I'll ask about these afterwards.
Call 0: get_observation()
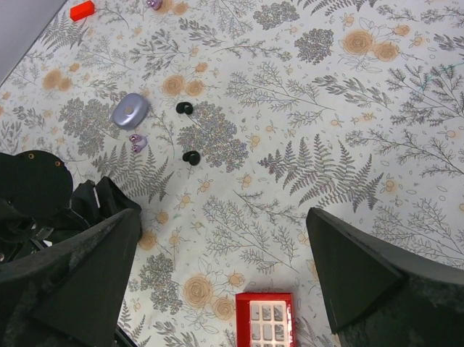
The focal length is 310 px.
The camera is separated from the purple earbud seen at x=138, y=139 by 0.501 m.
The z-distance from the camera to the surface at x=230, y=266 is 0.408 m.
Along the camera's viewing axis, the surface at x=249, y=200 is 0.427 m out.
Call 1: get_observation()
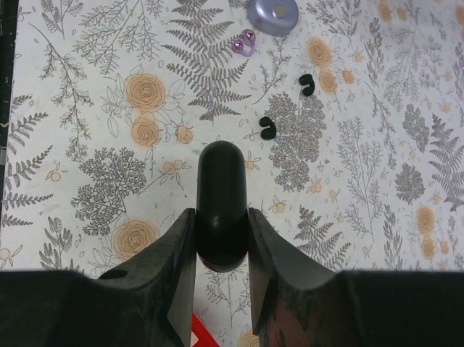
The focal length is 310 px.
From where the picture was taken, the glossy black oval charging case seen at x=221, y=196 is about 0.138 m away.
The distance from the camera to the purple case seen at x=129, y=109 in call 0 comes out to 0.499 m.
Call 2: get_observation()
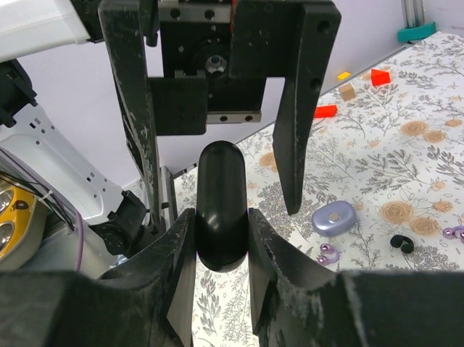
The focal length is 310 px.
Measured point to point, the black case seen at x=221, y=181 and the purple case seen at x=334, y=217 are 0.343 m apart.
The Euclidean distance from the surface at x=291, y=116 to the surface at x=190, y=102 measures 0.071 m.
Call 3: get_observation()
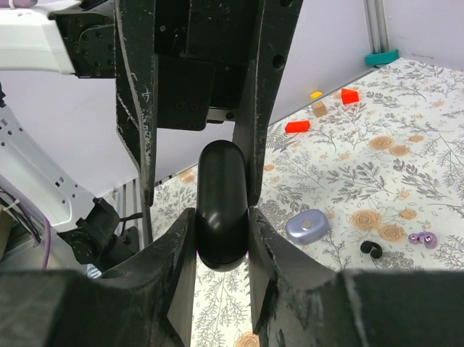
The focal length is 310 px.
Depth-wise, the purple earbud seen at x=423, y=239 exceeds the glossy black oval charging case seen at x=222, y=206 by 0.264 m.
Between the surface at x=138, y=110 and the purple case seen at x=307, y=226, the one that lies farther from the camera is the purple case seen at x=307, y=226.
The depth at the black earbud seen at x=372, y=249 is 0.415 m.
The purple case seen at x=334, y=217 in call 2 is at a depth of 0.446 m.
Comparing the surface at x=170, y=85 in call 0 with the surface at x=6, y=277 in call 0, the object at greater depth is the surface at x=170, y=85 in call 0.
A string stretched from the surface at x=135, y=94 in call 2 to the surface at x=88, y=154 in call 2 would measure 0.684 m.
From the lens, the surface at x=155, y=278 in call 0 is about 0.432 m away.
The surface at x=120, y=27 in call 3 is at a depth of 0.152 m.
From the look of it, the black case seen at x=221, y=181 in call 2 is 0.143 m from the camera.
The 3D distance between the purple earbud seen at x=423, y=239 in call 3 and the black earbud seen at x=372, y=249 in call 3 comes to 0.063 m.
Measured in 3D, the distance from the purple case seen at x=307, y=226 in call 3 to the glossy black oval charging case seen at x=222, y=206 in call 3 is 0.343 m.
